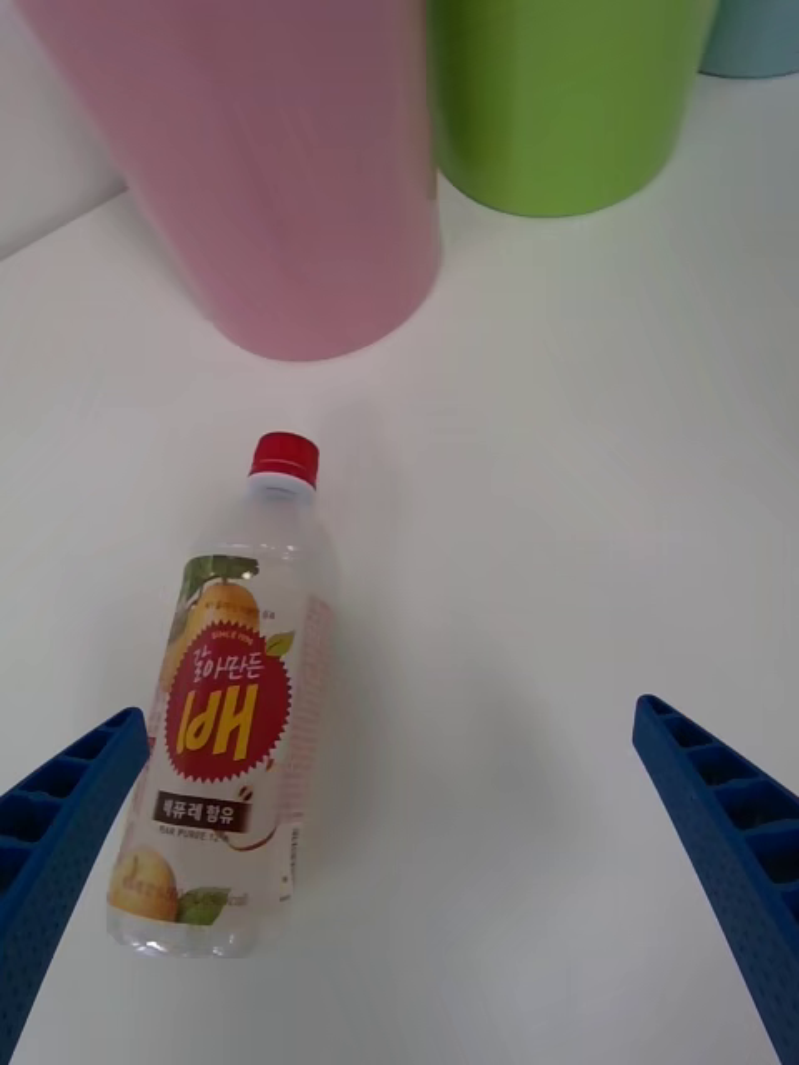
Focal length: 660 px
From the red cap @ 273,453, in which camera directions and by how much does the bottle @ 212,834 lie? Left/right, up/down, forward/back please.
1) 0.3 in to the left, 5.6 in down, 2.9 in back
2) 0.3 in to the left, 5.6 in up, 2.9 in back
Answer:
1)
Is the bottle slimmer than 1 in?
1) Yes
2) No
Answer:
2)
